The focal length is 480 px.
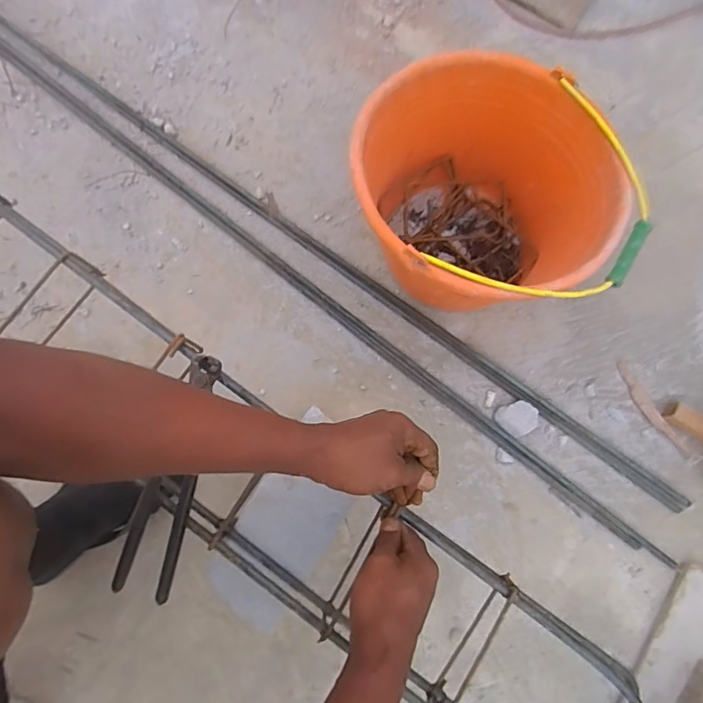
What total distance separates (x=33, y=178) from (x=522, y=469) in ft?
2.942

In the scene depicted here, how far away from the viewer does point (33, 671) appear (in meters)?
0.625

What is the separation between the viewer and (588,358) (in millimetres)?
715

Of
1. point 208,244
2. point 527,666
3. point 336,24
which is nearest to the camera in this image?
point 527,666

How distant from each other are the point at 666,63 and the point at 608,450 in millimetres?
669

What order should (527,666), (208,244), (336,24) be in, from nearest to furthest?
(527,666)
(208,244)
(336,24)

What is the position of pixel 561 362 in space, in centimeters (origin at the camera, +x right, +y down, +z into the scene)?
(31.5, 1.7, 71.2)

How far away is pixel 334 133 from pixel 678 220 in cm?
56.9

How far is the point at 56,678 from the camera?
62.1 cm

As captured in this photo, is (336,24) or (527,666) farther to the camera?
(336,24)

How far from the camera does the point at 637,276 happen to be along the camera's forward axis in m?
0.734

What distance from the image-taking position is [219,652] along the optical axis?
640 millimetres

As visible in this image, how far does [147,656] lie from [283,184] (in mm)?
716

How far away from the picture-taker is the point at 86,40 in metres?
0.851

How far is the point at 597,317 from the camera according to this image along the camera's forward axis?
724 millimetres

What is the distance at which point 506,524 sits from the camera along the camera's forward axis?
65.8cm

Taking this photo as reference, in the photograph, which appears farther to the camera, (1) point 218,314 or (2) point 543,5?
(2) point 543,5

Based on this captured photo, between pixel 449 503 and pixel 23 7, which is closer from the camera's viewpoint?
pixel 449 503

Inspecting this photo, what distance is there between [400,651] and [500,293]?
0.345 metres

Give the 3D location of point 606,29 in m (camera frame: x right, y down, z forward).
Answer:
(0.445, -0.562, 0.829)

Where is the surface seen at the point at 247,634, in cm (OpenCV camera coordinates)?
(-14.0, 38.3, 64.4)

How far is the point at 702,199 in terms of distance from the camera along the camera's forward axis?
752 mm

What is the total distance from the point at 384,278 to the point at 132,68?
23.19 inches
